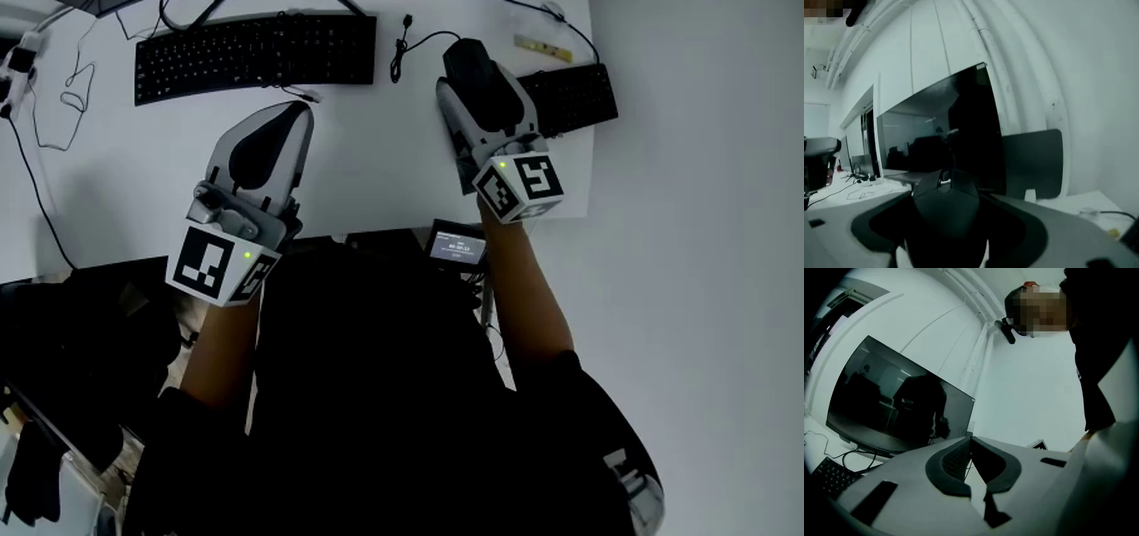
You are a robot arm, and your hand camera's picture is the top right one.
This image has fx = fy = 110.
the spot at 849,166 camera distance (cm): 77.2
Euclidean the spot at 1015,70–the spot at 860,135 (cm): 218.9
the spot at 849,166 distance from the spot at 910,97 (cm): 138.8
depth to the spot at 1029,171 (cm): 34.4
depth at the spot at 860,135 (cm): 124.1
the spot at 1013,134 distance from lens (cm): 36.4
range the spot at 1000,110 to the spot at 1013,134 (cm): 10.9
